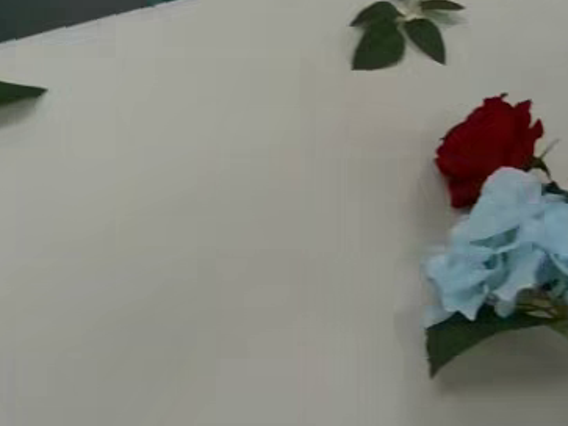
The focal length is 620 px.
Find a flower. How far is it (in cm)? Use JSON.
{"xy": [514, 235], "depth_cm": 39.2}
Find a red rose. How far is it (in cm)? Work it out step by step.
Position in the image: (493, 135)
Endpoints: (443, 174), (531, 117)
Size in the image = √((531 − 443)² + (174 − 117)²) = 105 px
Real size ≈ 8.0 cm
Distance = focal length × real size / size in the image = 620 × 8.0 / 105 = 47.2 cm
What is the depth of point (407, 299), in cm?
43.7
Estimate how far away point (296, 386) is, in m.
0.386
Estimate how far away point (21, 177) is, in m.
0.424
